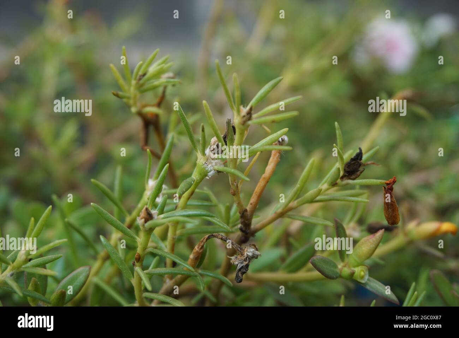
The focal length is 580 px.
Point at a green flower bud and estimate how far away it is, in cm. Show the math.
Position in the image: (365, 249)
Edge pixels: (349, 265), (383, 229)
Apparent span = sqrt((383 - 349)^2 + (265 - 229)^2) = 50 px
Physical span: about 1.3 cm
Distance from the camera = focal length * physical span / apparent span = 580 * 1.3 / 50 = 15.1 cm
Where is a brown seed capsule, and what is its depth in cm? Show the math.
Position in the image: (390, 203)
Edge pixels: (388, 180), (392, 225)
Apparent span = sqrt((392 - 388)^2 + (225 - 180)^2) = 45 px
Physical span: about 1.2 cm
Distance from the camera = focal length * physical span / apparent span = 580 * 1.2 / 45 = 15.5 cm
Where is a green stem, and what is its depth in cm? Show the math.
Position in the image: (182, 204)
Edge pixels: (165, 265), (202, 158)
Apparent span = sqrt((202 - 165)^2 + (265 - 158)^2) = 113 px
Physical span: about 2.8 cm
Distance from the camera = focal length * physical span / apparent span = 580 * 2.8 / 113 = 14.4 cm
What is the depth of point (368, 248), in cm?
15.2
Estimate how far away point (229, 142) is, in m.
0.14
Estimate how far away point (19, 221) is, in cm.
22.1
